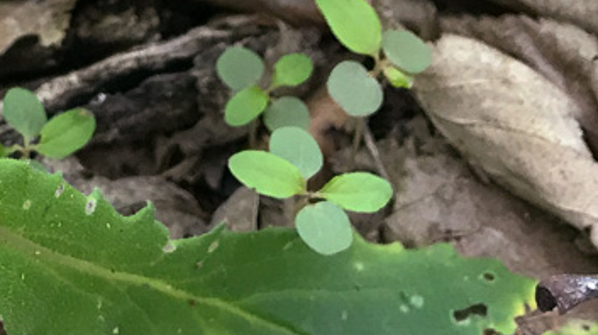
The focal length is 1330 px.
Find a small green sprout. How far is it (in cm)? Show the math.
Pixel: (319, 203)
Edges: (239, 151), (373, 212)
Apparent size = sqrt((373 - 239)^2 + (212 - 151)^2) = 147 px
Real size: about 1.9 cm
Depth = focal length * real size / apparent size = 1330 * 1.9 / 147 = 17.2 cm
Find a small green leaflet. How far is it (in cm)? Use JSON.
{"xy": [293, 320], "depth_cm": 16.3}
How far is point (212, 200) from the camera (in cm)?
18.9
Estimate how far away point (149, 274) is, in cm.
16.0
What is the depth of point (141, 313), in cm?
15.9
